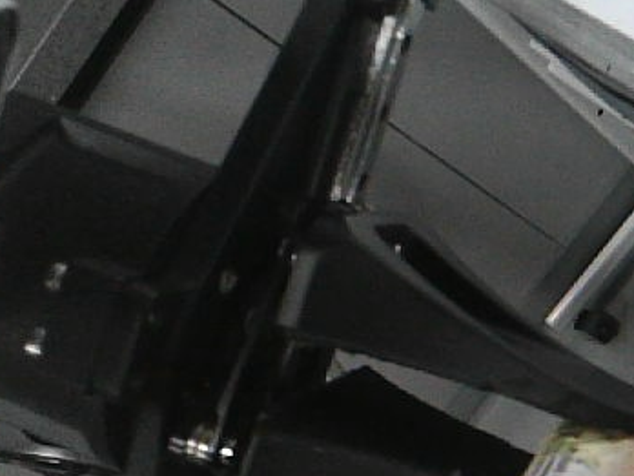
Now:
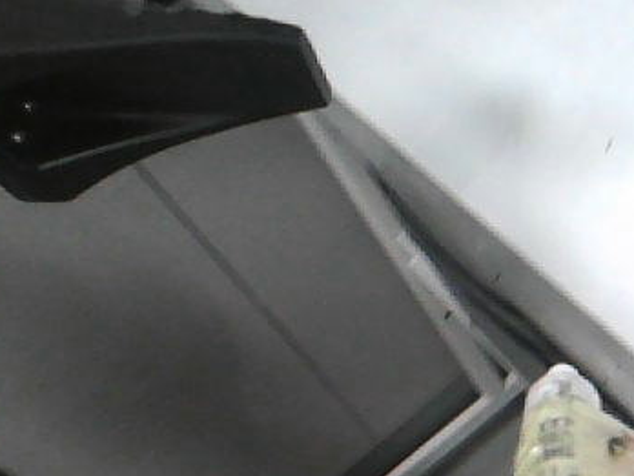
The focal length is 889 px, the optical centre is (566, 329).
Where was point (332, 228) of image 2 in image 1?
[465, 44]
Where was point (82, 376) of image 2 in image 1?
hidden
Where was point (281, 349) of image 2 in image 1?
[450, 178]
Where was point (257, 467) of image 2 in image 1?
hidden
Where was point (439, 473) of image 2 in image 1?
[631, 264]
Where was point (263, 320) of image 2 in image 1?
[426, 153]
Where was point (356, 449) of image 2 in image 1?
[546, 258]
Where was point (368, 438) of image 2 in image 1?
[555, 245]
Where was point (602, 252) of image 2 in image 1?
out of view
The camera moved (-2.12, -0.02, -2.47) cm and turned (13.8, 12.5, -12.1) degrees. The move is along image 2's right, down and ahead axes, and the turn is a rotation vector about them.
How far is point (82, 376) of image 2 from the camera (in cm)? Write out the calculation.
In image 1: hidden, so can't triangulate
Estimated depth ≈ 107.6 cm
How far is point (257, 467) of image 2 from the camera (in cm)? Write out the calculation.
In image 1: hidden, so can't triangulate
Estimated depth ≈ 129.5 cm
